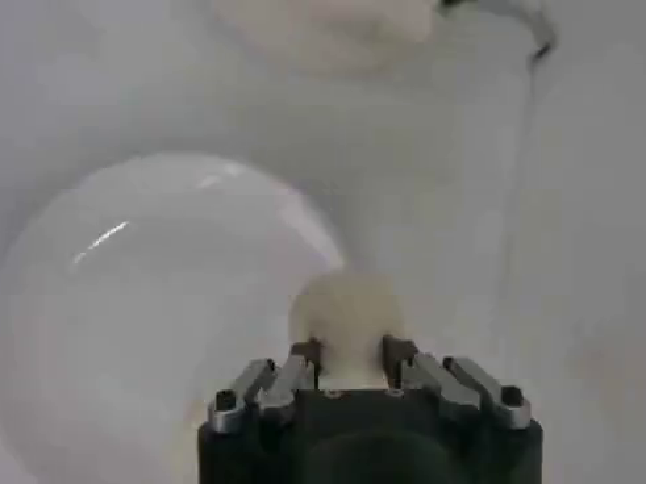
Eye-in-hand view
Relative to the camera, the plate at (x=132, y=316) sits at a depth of 37.1 centimetres.
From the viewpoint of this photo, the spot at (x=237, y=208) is 39.1 centimetres away.
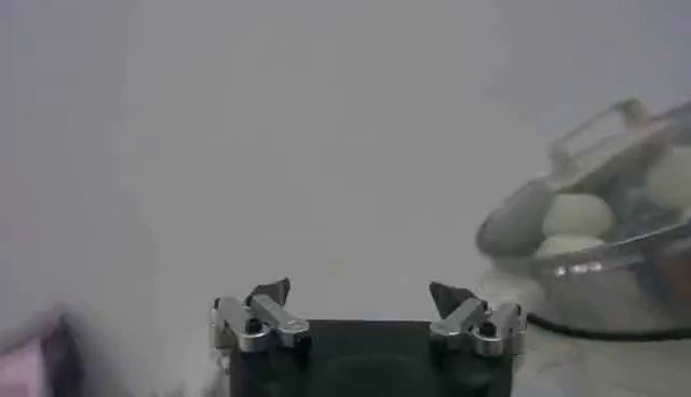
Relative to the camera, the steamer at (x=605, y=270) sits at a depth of 23.9 centimetres.
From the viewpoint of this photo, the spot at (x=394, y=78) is 65.1 centimetres away.
